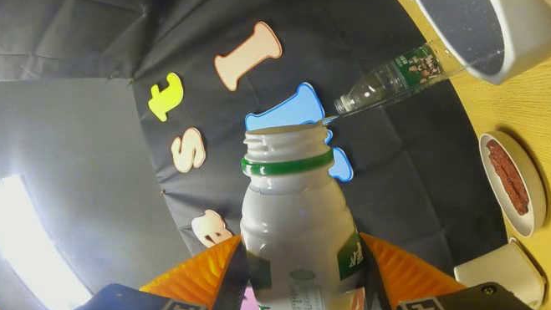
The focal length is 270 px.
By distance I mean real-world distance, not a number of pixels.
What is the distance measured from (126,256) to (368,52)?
1.498 metres

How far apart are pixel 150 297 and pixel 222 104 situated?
982 millimetres

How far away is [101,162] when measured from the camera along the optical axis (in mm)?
1215

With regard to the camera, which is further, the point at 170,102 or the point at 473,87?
the point at 170,102

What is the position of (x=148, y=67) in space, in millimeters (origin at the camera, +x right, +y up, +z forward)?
(-612, 452, 1134)

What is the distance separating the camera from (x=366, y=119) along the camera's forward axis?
73.4cm

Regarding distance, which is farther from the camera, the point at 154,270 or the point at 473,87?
the point at 154,270

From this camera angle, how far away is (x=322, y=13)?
72.9 centimetres

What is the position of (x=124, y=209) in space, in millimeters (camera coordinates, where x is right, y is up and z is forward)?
(-786, -338, 1244)

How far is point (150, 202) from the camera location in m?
1.332

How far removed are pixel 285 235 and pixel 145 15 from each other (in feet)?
3.531

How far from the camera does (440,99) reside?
61.3cm

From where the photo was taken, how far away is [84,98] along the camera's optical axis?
1183 millimetres

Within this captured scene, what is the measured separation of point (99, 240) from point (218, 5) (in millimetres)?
1344

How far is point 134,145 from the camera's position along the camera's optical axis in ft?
4.389

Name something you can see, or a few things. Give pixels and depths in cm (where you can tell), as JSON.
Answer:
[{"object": "clear plastic bottle", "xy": [395, 80]}, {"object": "white juice bottle", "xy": [299, 235], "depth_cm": 10.3}, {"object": "small white dish", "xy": [532, 201], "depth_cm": 19.3}]

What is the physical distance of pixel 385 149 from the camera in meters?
0.718

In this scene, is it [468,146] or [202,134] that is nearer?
[468,146]
